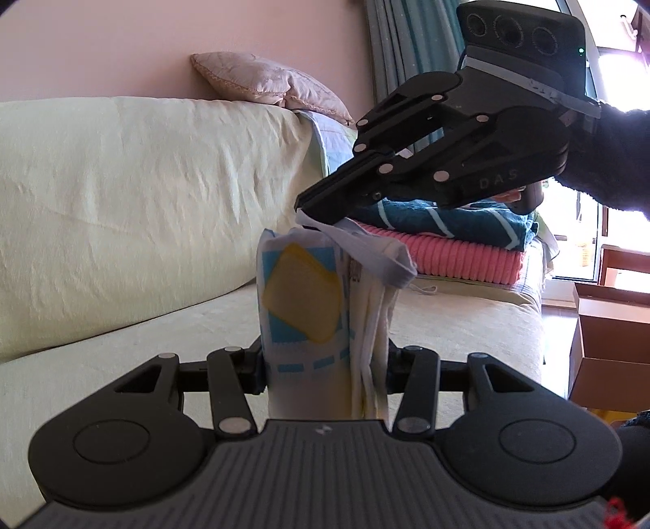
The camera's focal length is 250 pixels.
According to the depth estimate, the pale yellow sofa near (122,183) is 0.40 meters from the camera.
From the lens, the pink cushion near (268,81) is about 0.61 meters away.
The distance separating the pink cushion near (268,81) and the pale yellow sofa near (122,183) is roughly 0.49 meters.
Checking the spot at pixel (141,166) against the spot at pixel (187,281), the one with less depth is the spot at pixel (141,166).
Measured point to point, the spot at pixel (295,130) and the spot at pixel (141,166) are 0.46 meters apart.
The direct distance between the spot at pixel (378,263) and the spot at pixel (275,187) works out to 0.64 meters.
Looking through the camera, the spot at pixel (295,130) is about 0.72 meters away.
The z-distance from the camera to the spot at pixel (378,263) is 0.10 meters.
